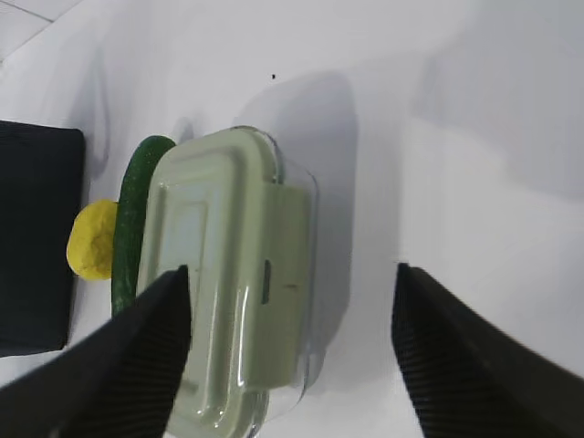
Depth ordering question: the spot at pixel (61,324) in front of the spot at pixel (36,64) relative to the camera?

Yes

farther from camera: the spot at pixel (106,73) or the spot at pixel (136,279)? Reply in plain English.

The spot at pixel (106,73) is the farther one.

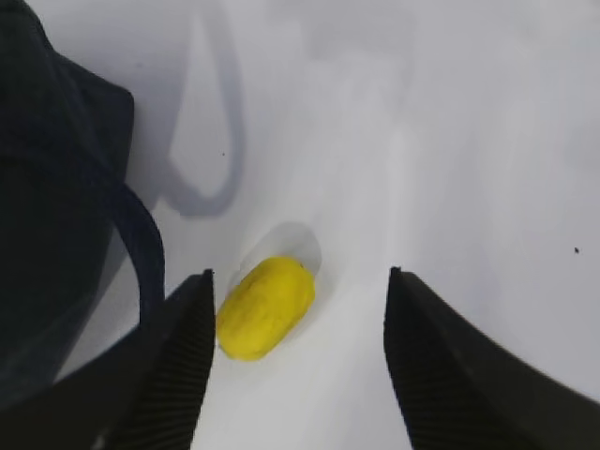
Depth ordering question: the spot at pixel (551,355) in front of the spot at pixel (408,408) relative to the camera?

No

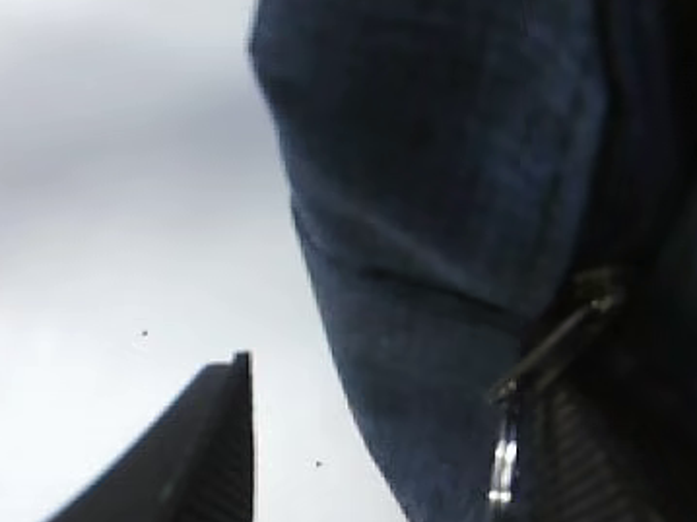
Depth ordering question: the spot at pixel (150,402) in front of the spot at pixel (171,484) relative to the camera?

No

